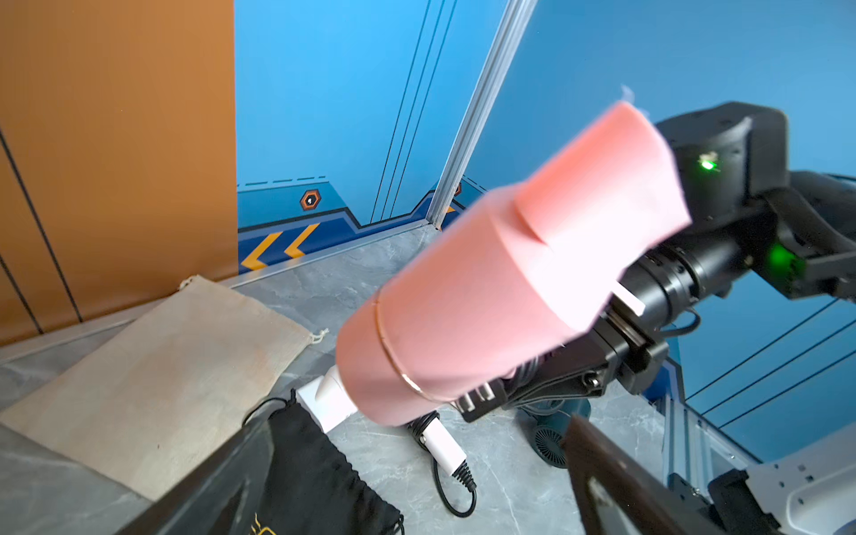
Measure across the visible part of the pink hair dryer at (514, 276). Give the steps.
Actual span ≈ 15.5 cm
Endpoints: (347, 392), (675, 167)
Apparent span = √((675 - 347)² + (392 - 167)²) = 398 px
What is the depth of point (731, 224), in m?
0.22
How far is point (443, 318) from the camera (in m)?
0.12
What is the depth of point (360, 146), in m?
0.60
